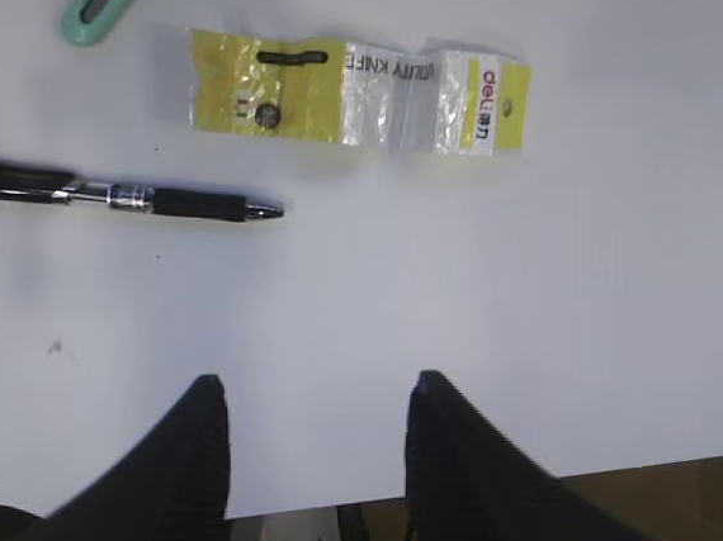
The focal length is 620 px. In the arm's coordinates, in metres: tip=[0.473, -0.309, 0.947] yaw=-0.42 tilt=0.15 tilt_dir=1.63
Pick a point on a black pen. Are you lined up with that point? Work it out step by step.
Black pen: at (116, 194)
Going straight down, the gripper lands at: (331, 217)
Error right in the picture ≈ -0.089 m
Error up in the picture ≈ 0.011 m
Picture right, in the arm's axes = (cos(yaw), sin(yaw)) = (cos(-0.42), sin(-0.42)) = (0.913, -0.408)
Picture up, in the arm's axes = (-sin(yaw), cos(yaw)) = (0.408, 0.913)
Move = error right × picture right + error up × picture up = -0.089 × (0.913, -0.408) + 0.011 × (0.408, 0.913) = (-0.077, 0.046) m
Target = tip + move = (0.473, -0.309) + (-0.077, 0.046) = (0.396, -0.263) m
Distance to move = √((-0.077)² + 0.046²) = 0.090 m
Lined up (within 0.02 m)? 0.090 ≥ 0.02, so no
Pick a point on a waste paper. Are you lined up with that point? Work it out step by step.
Waste paper: at (355, 88)
Going straight down, the gripper lands at: (331, 217)
Error right in the picture ≈ 0.009 m
Error up in the picture ≈ 0.053 m
Picture right, in the arm's axes = (cos(yaw), sin(yaw)) = (cos(-0.42), sin(-0.42)) = (0.913, -0.408)
Picture up, in the arm's axes = (-sin(yaw), cos(yaw)) = (0.408, 0.913)
Move = error right × picture right + error up × picture up = 0.009 × (0.913, -0.408) + 0.053 × (0.408, 0.913) = (0.030, 0.045) m
Target = tip + move = (0.473, -0.309) + (0.030, 0.045) = (0.503, -0.264) m
Distance to move = √(0.030² + 0.045²) = 0.054 m
Lined up (within 0.02 m)? 0.054 ≥ 0.02, so no
